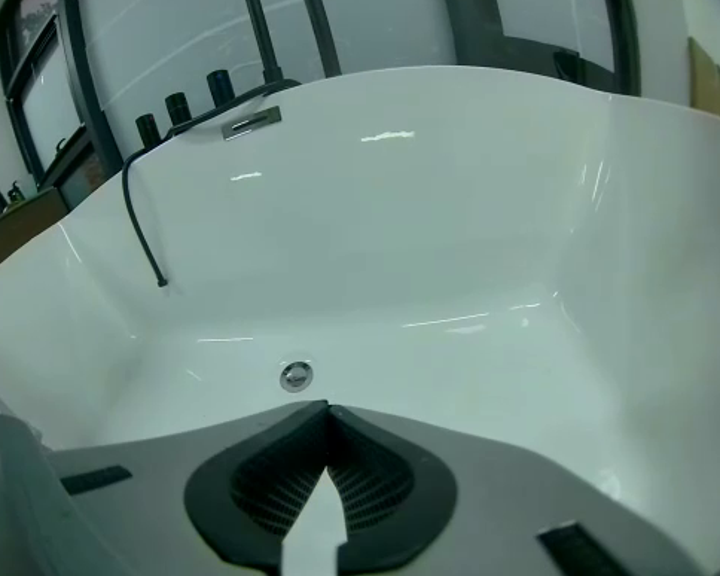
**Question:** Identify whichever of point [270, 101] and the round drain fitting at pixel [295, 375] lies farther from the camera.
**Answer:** the round drain fitting at pixel [295, 375]

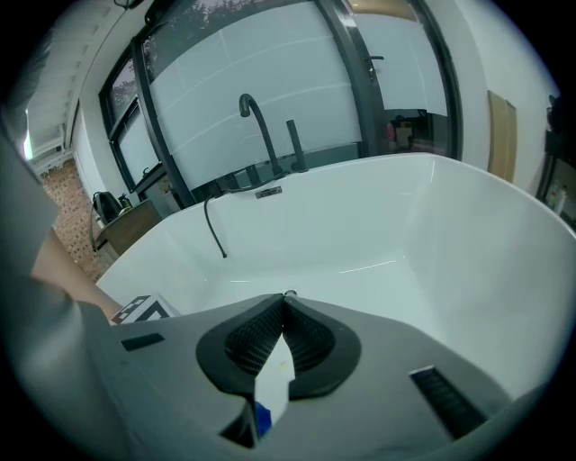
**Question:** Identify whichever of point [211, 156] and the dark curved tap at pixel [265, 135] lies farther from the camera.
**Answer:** point [211, 156]

